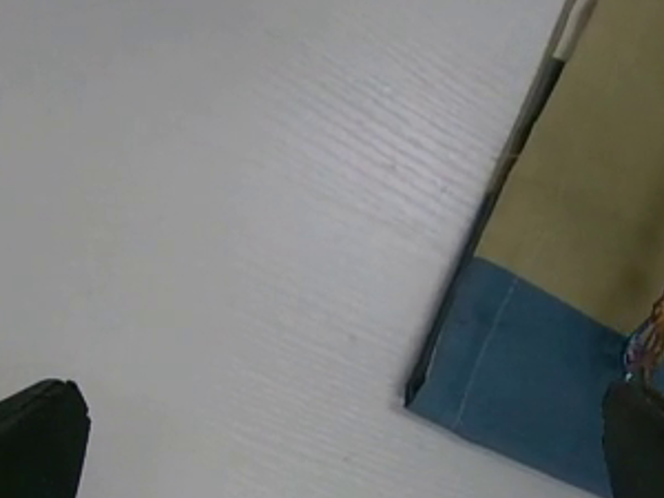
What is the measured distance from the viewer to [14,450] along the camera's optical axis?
122mm

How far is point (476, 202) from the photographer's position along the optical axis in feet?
1.118

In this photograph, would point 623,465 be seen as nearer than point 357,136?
Yes

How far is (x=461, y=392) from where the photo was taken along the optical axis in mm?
335

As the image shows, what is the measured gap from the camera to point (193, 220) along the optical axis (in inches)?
12.44

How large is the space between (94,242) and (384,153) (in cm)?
11.1

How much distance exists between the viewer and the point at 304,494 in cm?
32.5

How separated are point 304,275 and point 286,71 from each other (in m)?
0.075

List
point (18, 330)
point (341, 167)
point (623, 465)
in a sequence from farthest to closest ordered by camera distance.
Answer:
point (341, 167), point (18, 330), point (623, 465)

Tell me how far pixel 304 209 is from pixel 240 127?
38 millimetres

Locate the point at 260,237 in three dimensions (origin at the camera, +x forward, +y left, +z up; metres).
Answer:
(0.321, 0.026, 0.004)

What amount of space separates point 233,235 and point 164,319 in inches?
1.54

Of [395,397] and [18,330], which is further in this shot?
[395,397]

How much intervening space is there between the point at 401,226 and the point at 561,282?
0.229 feet

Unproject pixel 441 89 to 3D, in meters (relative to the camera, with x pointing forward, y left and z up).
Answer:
(0.337, -0.043, 0.061)

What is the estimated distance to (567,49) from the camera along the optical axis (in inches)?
13.71

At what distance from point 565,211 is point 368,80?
9.4cm

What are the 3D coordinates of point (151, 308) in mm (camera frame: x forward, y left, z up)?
(312, 64, -22)

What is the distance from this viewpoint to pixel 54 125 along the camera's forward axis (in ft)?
1.001

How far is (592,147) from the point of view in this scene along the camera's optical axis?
1.141ft

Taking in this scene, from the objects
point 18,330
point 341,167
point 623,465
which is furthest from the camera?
point 341,167

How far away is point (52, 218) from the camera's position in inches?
12.00
